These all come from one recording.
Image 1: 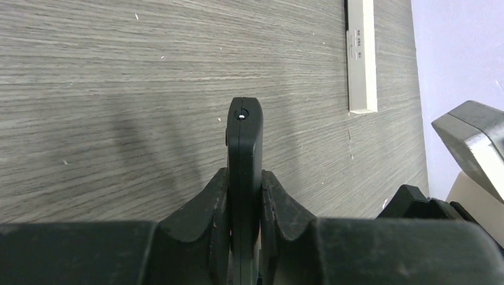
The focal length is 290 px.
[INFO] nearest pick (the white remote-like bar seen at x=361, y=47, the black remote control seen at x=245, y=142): The black remote control.
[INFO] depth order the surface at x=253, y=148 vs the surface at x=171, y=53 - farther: The surface at x=171, y=53.
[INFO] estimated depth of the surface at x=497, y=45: 22 inches.
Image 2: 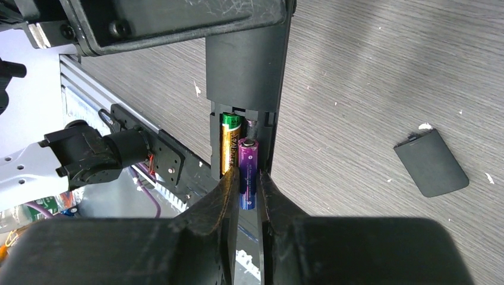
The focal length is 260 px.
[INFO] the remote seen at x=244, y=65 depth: 5 inches.
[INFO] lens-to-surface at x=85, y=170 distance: 14 inches.
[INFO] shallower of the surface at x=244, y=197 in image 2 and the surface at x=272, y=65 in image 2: The surface at x=272, y=65 in image 2.
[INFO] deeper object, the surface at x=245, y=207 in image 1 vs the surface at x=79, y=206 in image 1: The surface at x=79, y=206 in image 1.
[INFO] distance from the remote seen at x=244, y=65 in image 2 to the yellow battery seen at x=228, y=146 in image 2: 2 inches.
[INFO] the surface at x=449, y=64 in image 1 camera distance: 24 inches.
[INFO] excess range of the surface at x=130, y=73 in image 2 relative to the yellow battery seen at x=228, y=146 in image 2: 12 inches.
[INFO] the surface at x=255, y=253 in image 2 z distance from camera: 16 inches.
